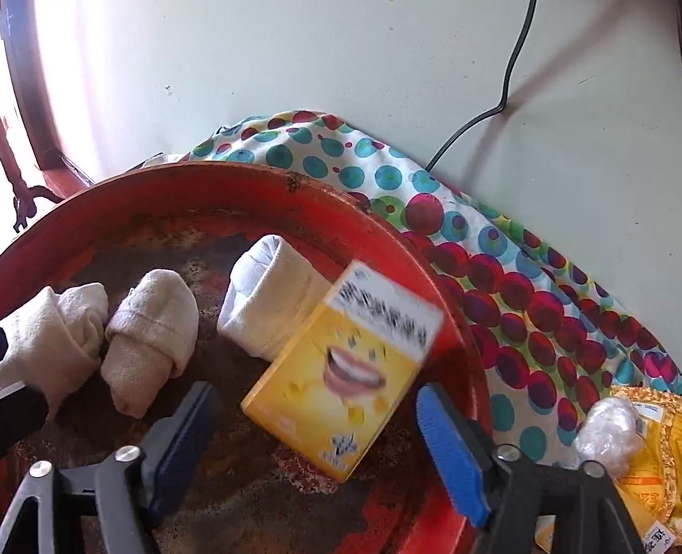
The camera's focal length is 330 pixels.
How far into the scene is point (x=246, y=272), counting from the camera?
157 mm

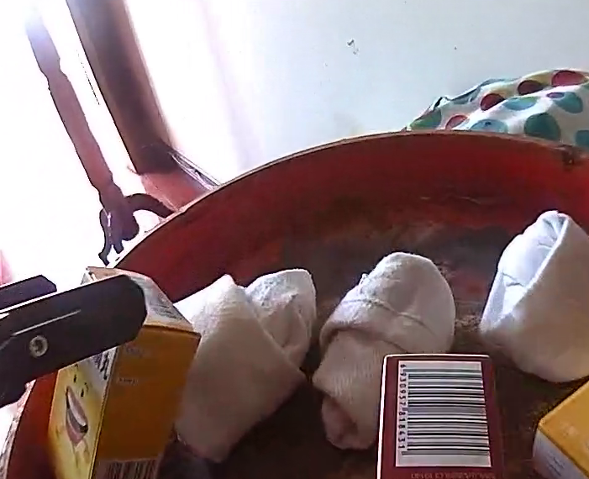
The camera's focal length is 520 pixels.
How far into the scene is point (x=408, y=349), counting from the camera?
174 mm

